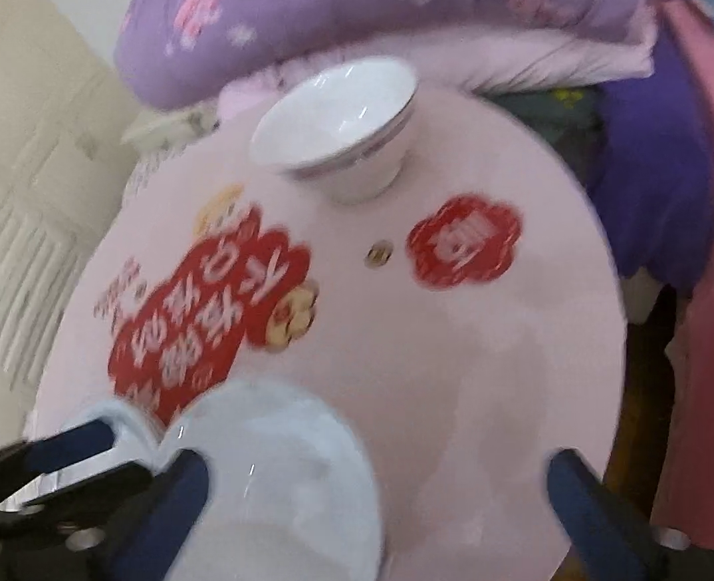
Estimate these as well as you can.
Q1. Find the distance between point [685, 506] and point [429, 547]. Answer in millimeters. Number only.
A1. 432

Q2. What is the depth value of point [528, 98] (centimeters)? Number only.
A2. 63.6

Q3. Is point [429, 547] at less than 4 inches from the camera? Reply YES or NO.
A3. NO

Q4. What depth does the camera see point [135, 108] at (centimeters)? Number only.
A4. 176.7

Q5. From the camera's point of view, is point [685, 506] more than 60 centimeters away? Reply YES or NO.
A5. NO

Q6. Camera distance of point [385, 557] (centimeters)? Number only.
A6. 17.5

